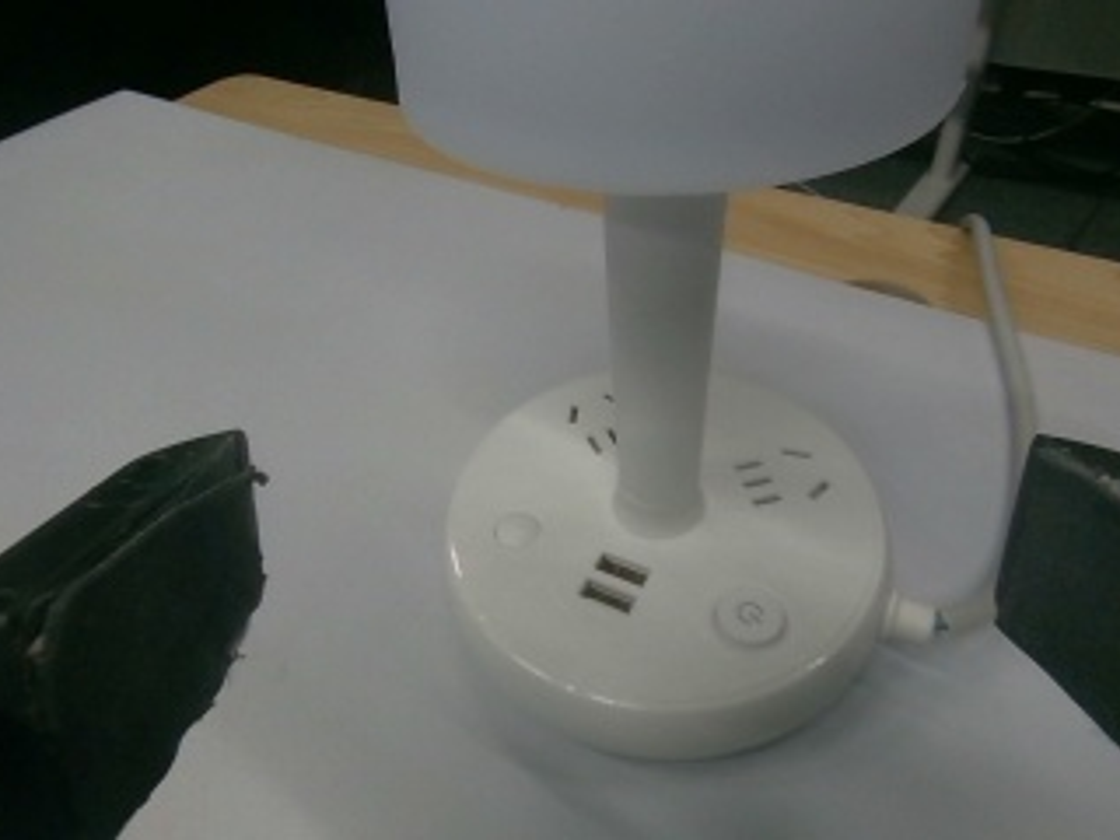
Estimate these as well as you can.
[request] Before I do anything, I need to know how wide the round button located at (747, 610) is.
[reply] 16 millimeters
